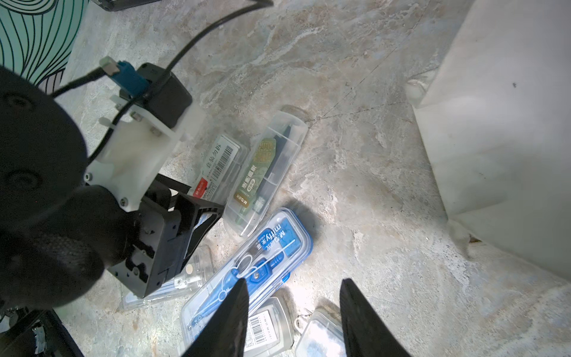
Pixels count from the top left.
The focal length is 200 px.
the barcode label located at <260, 333> L/R of the fingertips - Left.
fingertip distance (the blue case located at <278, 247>) - 9 centimetres.
gripper advance needed to reach the barcode label located at <260, 333> - 4 centimetres.
